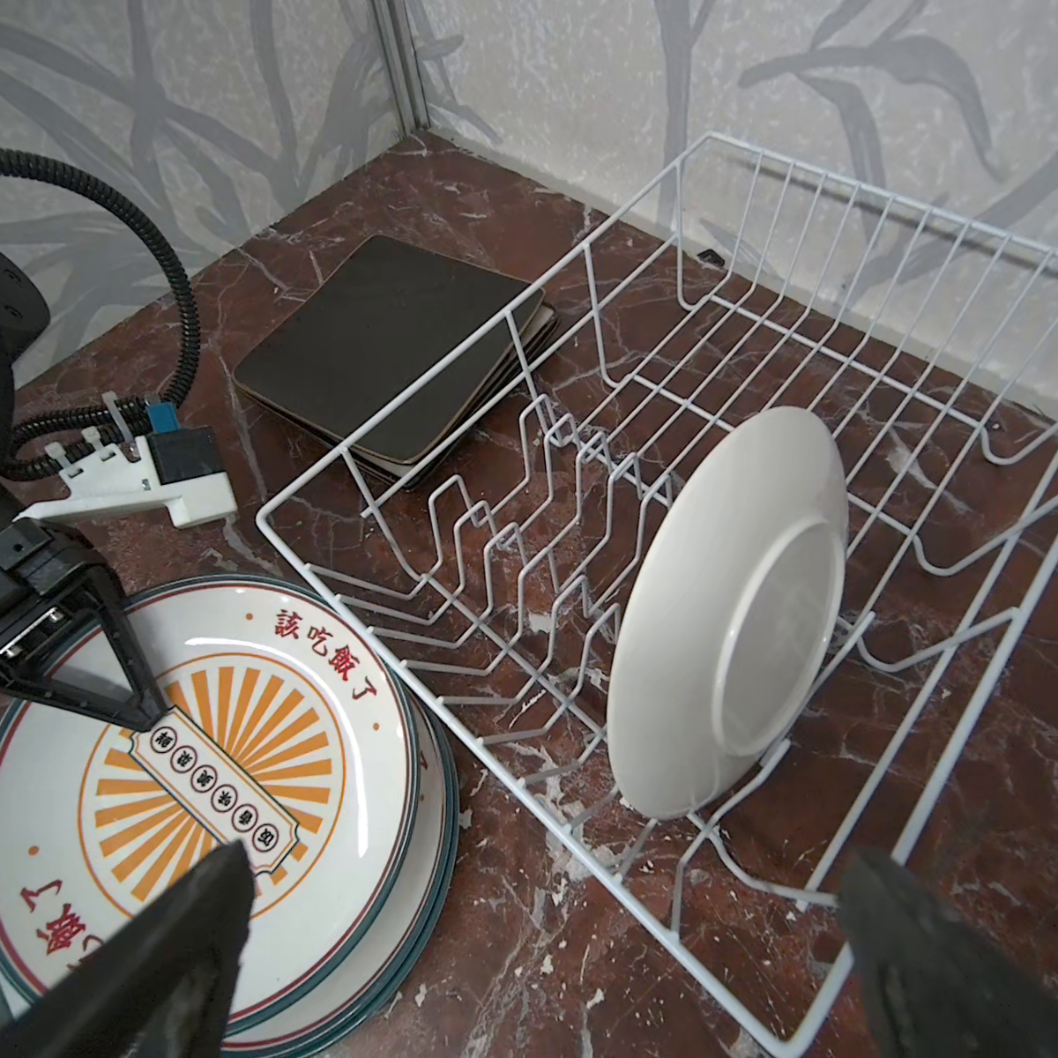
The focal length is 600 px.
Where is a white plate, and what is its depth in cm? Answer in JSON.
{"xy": [732, 607], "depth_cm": 24.2}
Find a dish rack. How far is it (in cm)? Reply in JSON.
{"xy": [973, 350], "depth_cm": 49.5}
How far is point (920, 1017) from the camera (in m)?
0.08
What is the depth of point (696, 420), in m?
0.48
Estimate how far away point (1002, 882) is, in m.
0.31
